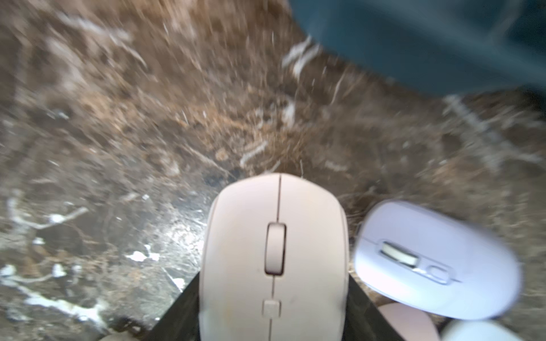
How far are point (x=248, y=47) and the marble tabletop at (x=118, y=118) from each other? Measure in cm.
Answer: 9.9 cm
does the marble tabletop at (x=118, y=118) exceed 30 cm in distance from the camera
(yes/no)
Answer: no
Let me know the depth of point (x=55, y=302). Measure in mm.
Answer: 149 mm
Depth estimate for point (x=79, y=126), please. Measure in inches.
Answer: 5.2 in
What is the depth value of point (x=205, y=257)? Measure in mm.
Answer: 73 mm
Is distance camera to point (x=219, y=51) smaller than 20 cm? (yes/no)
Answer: yes
